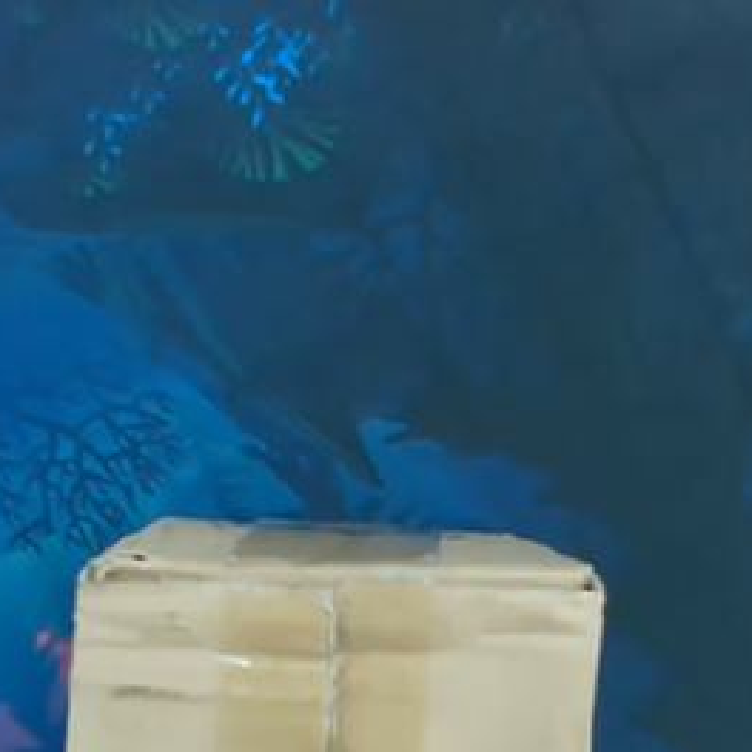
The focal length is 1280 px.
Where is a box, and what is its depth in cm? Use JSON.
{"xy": [329, 702], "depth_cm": 23.2}
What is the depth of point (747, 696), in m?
0.409
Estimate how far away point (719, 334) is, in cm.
40.4
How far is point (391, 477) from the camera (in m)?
0.406
